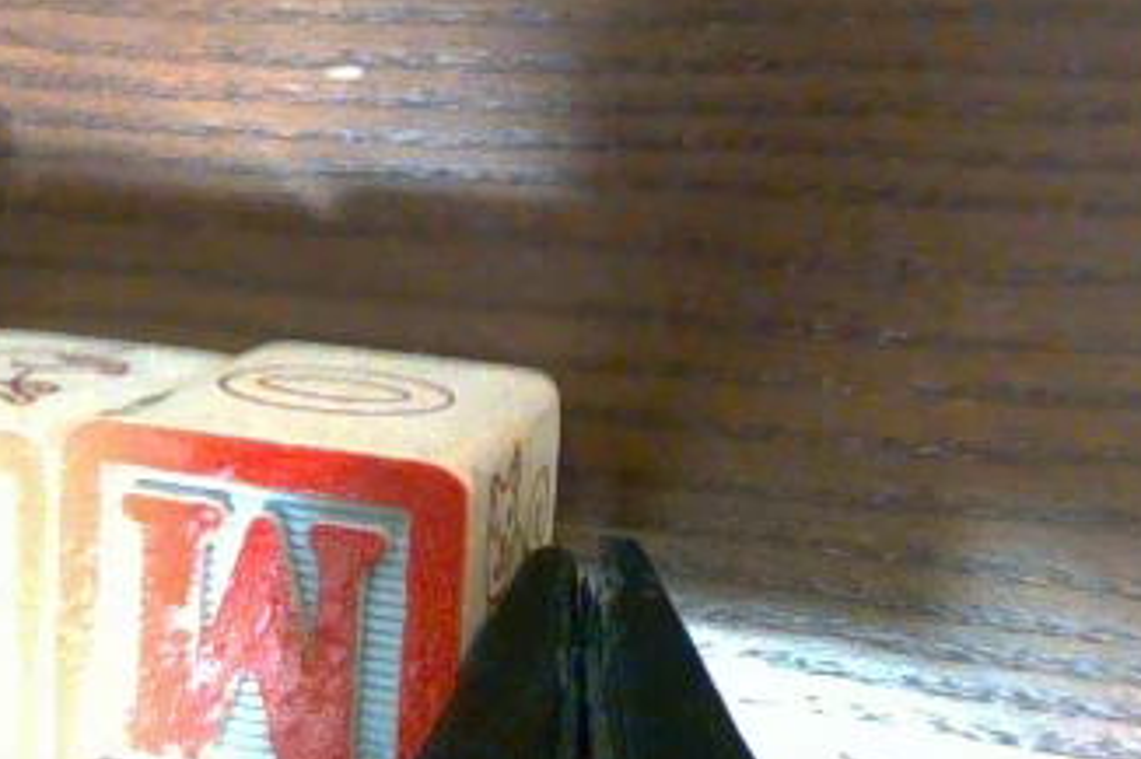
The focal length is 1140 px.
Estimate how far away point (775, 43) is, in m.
0.095
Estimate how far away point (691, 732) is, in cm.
6.3
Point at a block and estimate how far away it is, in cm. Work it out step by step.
Location: (309, 505)
Edges: (64, 581), (486, 615)
Size in pixels = √((486 − 64)² + (615 − 581)²) = 423 px
Actual size ≈ 3.0 cm
Distance = focal length × actual size ÷ size in pixels = 1140 × 3.0 ÷ 423 = 8.1 cm
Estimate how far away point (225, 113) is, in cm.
10.6
